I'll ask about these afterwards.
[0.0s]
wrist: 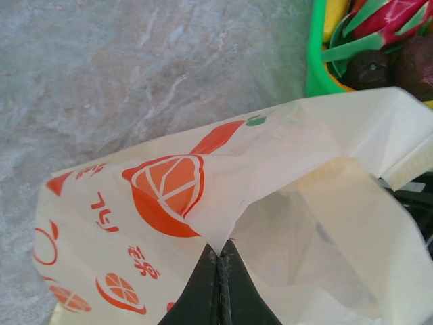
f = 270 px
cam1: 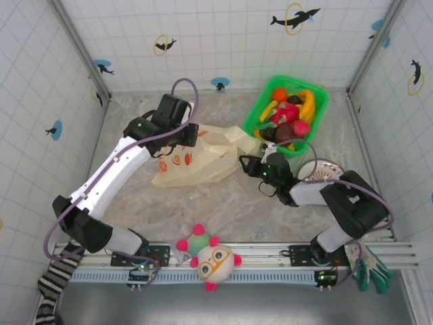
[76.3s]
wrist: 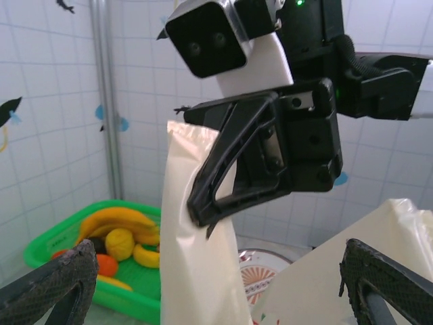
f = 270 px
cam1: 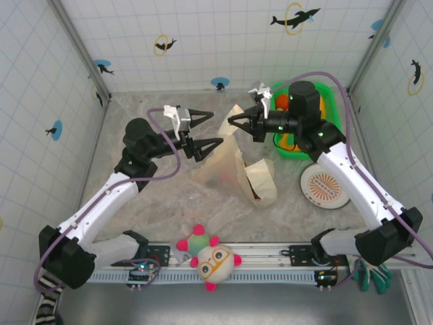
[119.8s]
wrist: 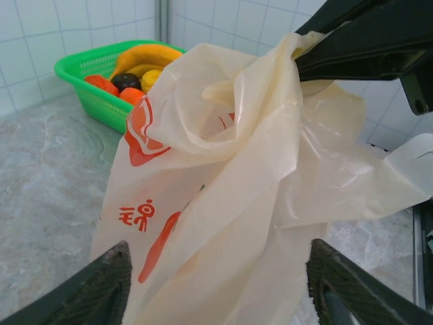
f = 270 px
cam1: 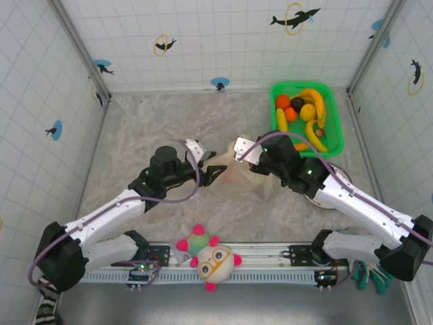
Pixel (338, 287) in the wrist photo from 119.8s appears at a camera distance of 2.8 inches.
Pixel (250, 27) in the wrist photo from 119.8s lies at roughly 26.5 inches from the camera.
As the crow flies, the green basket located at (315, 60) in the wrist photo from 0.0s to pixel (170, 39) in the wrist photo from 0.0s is 8.7 inches.
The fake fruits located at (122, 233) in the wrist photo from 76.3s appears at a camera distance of 24.6 inches.
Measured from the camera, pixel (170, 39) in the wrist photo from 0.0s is 15.8 inches away.
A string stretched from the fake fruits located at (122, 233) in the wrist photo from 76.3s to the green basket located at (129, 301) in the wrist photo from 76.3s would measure 8.8 inches.
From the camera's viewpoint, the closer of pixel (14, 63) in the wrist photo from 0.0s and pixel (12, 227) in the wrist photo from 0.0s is pixel (12, 227) in the wrist photo from 0.0s.
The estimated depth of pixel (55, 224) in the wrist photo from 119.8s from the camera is 13.5 inches.
